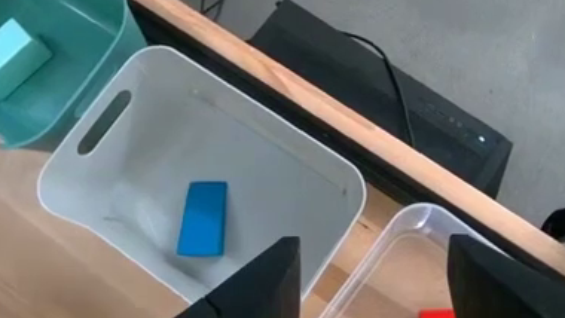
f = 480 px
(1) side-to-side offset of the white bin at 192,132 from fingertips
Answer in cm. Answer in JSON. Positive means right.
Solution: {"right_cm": -13.1}
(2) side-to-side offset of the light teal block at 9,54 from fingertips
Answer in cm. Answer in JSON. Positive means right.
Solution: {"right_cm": -28.0}
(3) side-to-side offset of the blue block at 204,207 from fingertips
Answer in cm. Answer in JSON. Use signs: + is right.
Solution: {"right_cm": -11.4}
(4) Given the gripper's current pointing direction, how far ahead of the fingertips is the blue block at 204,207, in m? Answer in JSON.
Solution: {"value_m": 0.248}
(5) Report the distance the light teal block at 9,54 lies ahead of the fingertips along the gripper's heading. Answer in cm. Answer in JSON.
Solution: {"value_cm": 30.6}
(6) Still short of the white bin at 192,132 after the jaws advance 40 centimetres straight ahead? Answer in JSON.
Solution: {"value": false}
